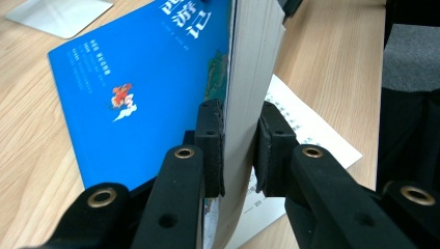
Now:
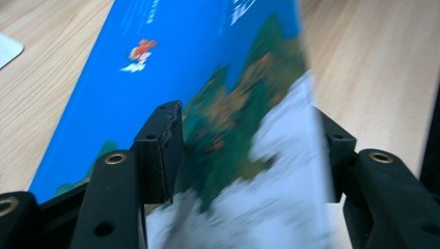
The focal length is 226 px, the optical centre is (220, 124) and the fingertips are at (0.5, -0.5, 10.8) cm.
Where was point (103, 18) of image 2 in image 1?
[45, 85]
